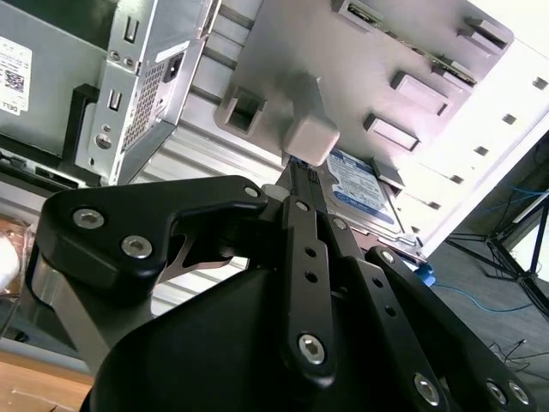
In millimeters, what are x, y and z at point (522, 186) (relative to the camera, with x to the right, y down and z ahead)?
(951, -67, 1281)

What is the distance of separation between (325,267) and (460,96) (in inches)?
12.46

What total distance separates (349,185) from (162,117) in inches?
7.84

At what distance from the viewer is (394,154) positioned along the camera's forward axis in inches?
14.34

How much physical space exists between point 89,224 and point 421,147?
0.352 metres

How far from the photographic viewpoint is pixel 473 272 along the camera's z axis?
1.504 m

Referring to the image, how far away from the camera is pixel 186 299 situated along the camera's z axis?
508 mm

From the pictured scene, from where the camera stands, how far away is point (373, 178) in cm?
33.7

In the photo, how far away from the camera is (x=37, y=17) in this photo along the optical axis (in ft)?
0.573

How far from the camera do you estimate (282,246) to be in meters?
0.098

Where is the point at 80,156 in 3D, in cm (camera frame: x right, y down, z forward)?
(-11.5, -2.8, 20.0)

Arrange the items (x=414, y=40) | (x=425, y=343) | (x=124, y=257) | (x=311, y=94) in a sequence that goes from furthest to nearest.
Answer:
(x=414, y=40) → (x=311, y=94) → (x=425, y=343) → (x=124, y=257)

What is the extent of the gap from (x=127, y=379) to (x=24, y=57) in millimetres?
204

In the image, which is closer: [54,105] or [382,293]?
[382,293]

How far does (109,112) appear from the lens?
0.602 feet

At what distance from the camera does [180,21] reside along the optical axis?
0.676 feet

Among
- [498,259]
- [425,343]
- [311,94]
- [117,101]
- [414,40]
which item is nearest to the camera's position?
[425,343]

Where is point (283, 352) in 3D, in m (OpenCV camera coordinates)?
(0.002, 0.027, 0.062)

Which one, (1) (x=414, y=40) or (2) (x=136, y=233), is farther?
(1) (x=414, y=40)

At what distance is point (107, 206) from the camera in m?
0.081

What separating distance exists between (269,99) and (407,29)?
14.0cm

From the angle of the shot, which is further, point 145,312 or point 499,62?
point 499,62

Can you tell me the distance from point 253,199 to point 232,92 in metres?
0.256
